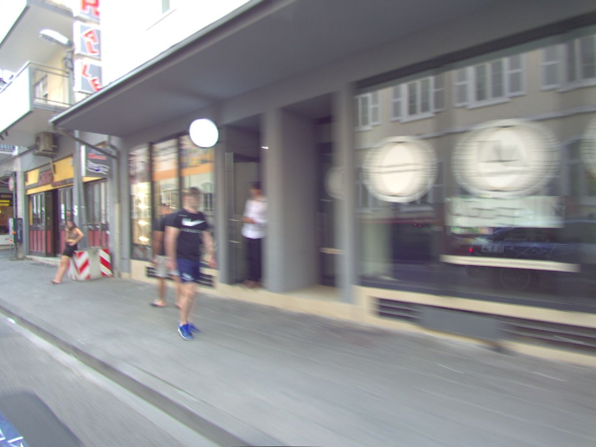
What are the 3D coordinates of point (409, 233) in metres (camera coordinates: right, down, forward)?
(1.35, 0.12, 4.59)

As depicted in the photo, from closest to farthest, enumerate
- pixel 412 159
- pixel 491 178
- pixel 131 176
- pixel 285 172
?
pixel 491 178 → pixel 412 159 → pixel 285 172 → pixel 131 176

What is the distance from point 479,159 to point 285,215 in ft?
9.40

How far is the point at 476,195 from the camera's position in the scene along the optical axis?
13.5ft

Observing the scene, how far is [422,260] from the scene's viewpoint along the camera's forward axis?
14.6ft

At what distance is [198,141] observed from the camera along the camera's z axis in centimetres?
641

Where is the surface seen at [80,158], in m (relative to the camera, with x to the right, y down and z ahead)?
(-6.78, -1.95, 11.24)

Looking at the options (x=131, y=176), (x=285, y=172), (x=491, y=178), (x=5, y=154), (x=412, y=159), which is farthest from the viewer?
(x=5, y=154)

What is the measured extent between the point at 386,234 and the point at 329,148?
1.76 meters

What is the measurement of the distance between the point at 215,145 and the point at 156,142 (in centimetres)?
222

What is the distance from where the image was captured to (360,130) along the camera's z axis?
4957 millimetres

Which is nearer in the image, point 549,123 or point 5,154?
point 549,123

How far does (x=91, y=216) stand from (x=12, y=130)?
3.85 meters

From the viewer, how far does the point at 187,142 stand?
740cm

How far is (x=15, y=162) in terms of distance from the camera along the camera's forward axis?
624 inches

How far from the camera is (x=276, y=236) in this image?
5.86 m

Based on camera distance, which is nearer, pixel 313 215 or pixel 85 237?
pixel 313 215

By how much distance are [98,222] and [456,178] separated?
980cm

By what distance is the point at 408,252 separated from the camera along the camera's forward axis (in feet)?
15.0

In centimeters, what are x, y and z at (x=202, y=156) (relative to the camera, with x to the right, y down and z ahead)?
(-184, -125, 708)

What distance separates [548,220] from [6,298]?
945 centimetres

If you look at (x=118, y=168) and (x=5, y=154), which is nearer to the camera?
(x=118, y=168)

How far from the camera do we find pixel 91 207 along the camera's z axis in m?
11.5
